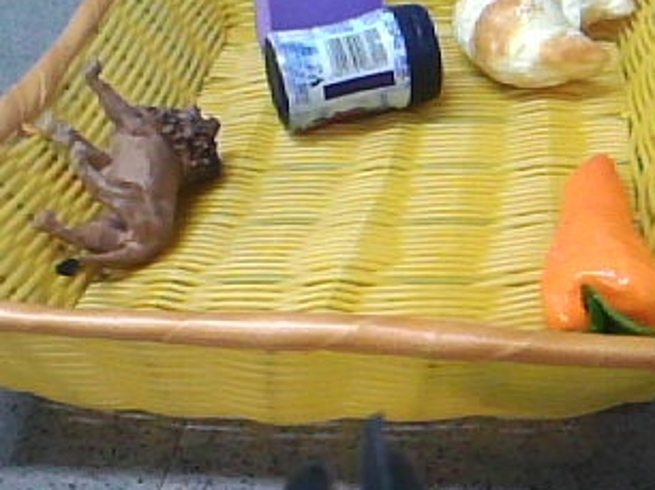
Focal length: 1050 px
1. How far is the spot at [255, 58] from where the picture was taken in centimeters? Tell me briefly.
About 57.4 centimetres from the camera.
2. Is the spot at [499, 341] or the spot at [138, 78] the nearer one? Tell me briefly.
Closer: the spot at [499, 341]
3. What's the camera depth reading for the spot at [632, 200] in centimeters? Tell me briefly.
Depth: 43.7 centimetres.
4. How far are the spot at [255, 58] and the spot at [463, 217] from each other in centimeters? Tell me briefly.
approx 18.7 centimetres
